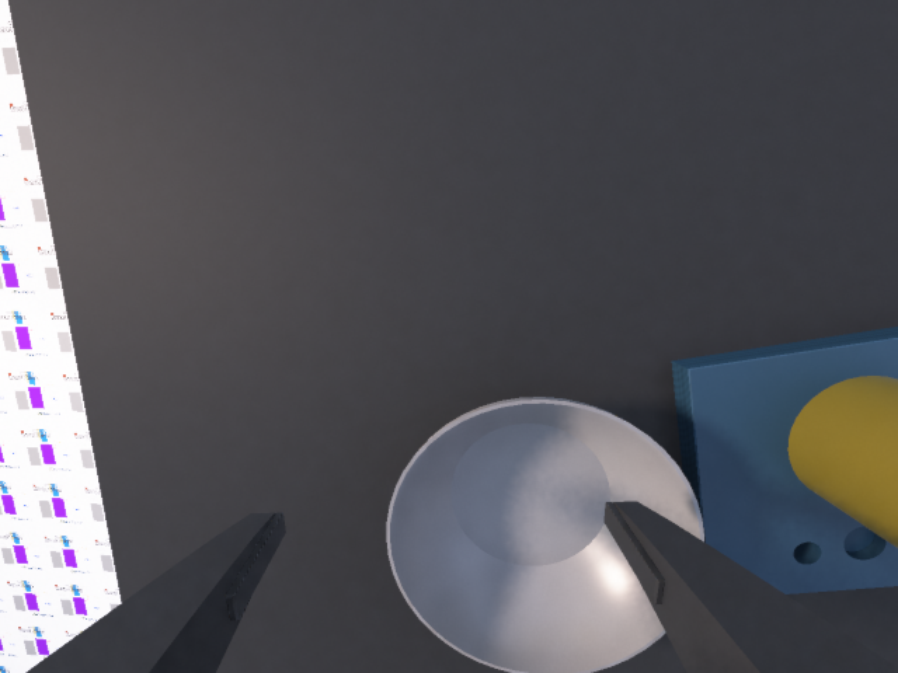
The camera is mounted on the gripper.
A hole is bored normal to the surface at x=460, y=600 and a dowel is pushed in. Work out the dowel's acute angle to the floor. 34 deg
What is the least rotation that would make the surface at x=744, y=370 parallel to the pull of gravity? 90 deg
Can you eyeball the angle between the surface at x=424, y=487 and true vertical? 39 deg
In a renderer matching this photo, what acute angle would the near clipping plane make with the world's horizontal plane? 11 deg
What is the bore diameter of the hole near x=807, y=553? 1 centimeter
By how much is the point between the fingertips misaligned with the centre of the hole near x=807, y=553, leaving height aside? 15 centimeters
